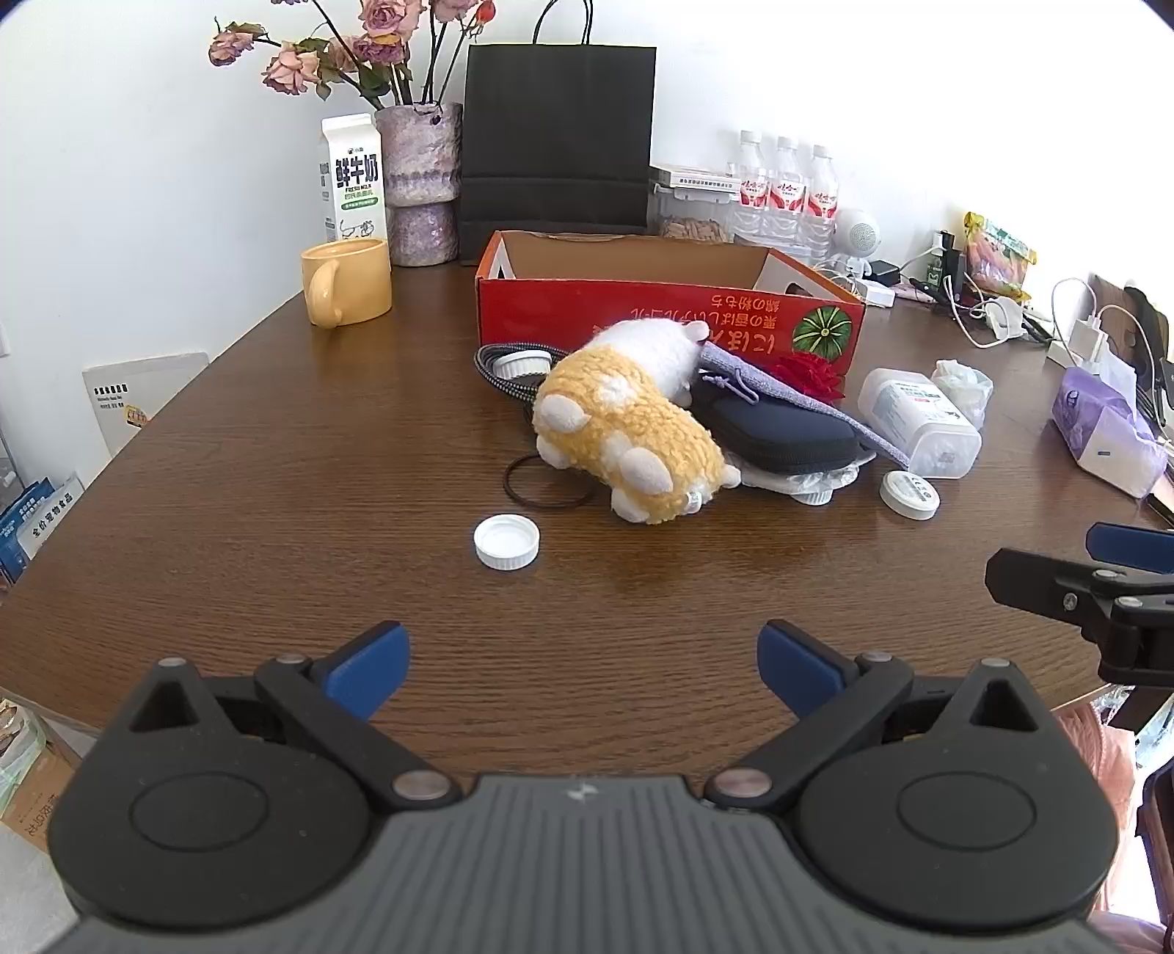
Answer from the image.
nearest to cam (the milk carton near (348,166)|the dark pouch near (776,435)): the dark pouch
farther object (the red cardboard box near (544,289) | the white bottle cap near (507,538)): the red cardboard box
